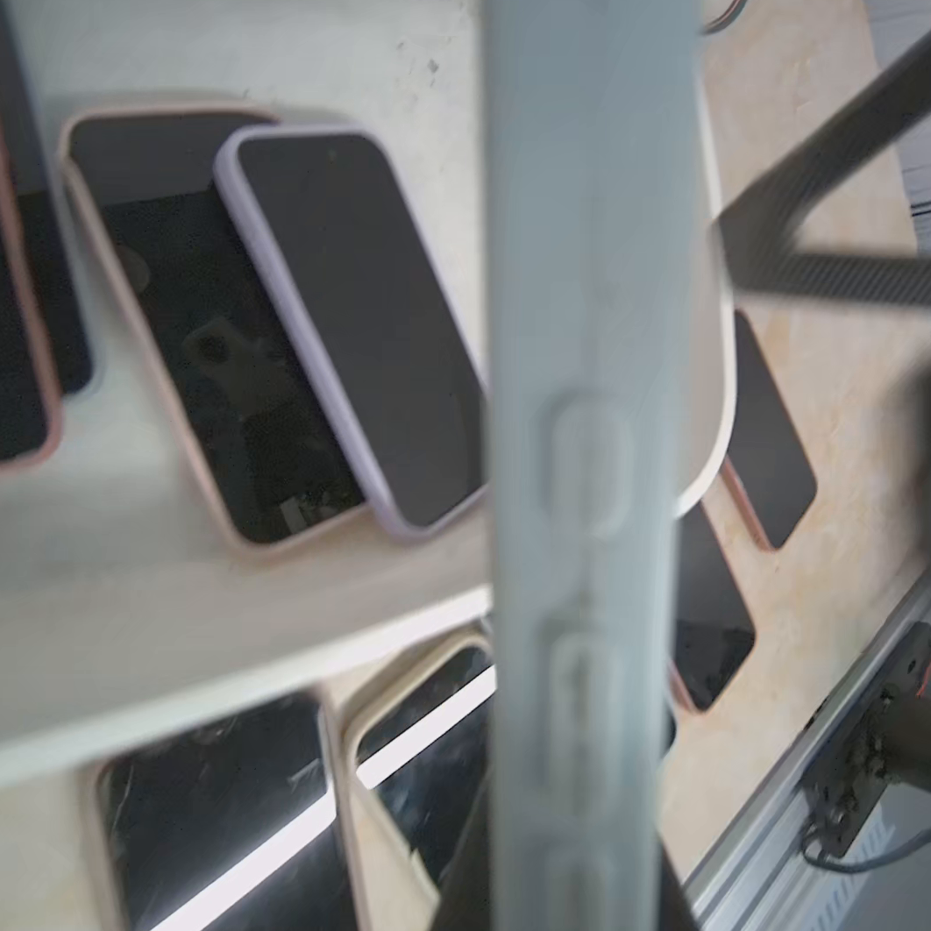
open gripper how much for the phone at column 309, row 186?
6.9cm
